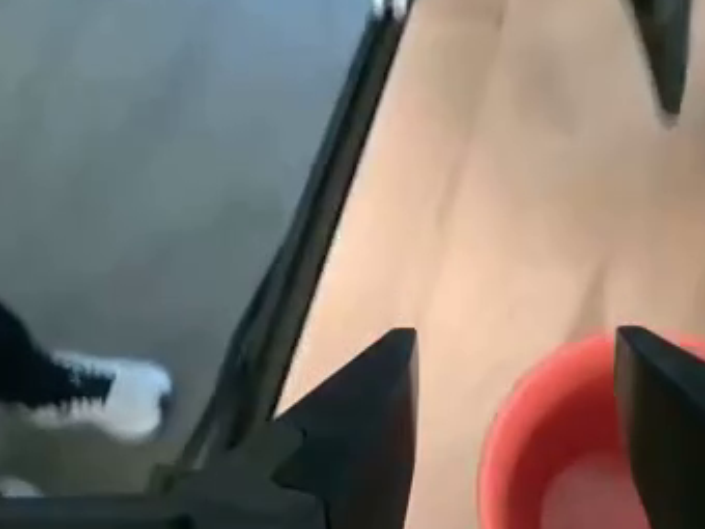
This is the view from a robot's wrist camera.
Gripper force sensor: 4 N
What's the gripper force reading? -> The gripper force reading is 4 N.
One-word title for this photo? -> Gripper
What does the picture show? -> A robot gripper's dark fingers are over a light wooden surface with a round red container, while a white shoe is visible on the grey floor to the left.
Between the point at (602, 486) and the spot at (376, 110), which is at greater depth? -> The spot at (376, 110)
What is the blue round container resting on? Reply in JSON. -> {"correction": "The round container is red, not blue.", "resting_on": "light wooden surface"}
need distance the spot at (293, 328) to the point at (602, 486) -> 145 millimetres
